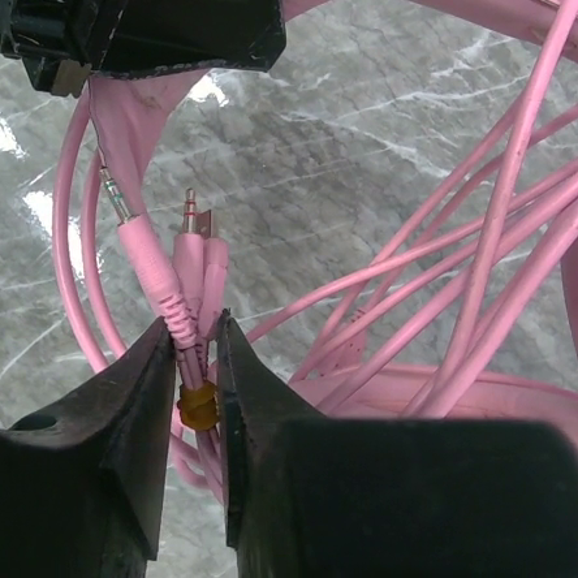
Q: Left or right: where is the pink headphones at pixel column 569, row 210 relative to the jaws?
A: Aligning the TCP with the pink headphones at pixel column 569, row 210 requires a shift to the right.
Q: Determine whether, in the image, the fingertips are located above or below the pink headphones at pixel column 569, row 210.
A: The fingertips appear below the pink headphones at pixel column 569, row 210 in the image.
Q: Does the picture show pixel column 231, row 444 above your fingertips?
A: No.
